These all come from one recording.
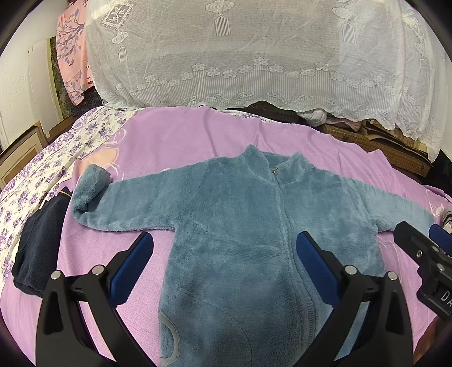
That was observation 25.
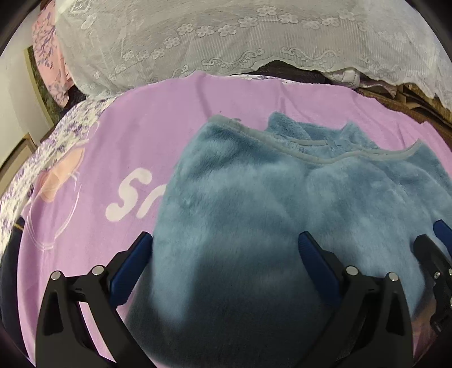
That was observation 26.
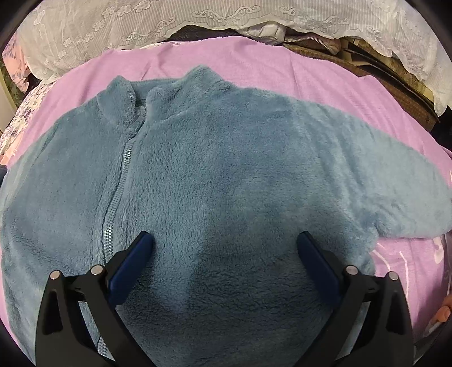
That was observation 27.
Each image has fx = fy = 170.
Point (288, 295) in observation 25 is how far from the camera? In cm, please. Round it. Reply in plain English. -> Looks like 17cm.
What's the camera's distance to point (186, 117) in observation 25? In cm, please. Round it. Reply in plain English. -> Roughly 50cm from the viewpoint.
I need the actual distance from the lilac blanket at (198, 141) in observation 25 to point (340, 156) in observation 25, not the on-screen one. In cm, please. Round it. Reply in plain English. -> The distance is about 36cm.
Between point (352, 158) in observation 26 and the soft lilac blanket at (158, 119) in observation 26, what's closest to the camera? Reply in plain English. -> Point (352, 158) in observation 26 is closest.
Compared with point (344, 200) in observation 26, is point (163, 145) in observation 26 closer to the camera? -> No
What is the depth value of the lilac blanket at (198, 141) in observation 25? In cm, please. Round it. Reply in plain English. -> 41cm or so.
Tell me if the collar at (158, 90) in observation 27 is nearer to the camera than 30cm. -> Yes
